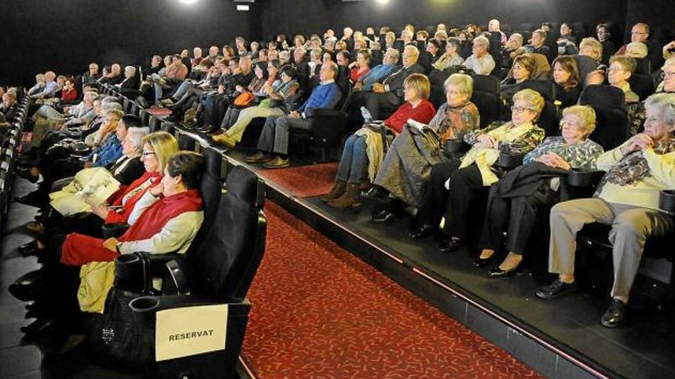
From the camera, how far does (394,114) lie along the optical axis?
4.07m

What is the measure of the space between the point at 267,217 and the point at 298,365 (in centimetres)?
204

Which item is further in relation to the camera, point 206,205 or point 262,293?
point 262,293

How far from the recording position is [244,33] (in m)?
14.3

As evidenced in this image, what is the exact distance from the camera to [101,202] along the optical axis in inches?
113

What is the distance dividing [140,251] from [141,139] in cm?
144

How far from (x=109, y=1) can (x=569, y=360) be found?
13.0 m

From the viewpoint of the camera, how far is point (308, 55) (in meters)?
8.66

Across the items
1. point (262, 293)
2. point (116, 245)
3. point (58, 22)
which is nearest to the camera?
point (116, 245)

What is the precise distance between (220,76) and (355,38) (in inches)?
88.5

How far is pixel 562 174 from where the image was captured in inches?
108

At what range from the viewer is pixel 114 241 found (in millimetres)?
2355

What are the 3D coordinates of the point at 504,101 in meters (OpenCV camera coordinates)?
(1.07, -0.57, 3.80)

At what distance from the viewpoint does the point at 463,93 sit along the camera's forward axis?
352 centimetres

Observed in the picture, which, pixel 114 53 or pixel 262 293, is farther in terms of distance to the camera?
pixel 114 53

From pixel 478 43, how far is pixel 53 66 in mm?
9742

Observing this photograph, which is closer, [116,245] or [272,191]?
[116,245]

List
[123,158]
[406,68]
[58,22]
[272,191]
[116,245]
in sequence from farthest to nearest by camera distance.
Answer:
[58,22], [406,68], [272,191], [123,158], [116,245]

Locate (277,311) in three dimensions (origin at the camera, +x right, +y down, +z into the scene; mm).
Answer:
(-276, 566, 2733)

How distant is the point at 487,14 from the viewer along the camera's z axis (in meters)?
10.5

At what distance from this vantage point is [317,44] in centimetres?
976

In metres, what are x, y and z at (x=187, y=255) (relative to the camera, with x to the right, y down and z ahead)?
(-0.57, 0.25, 2.24)

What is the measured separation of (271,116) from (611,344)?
394 centimetres
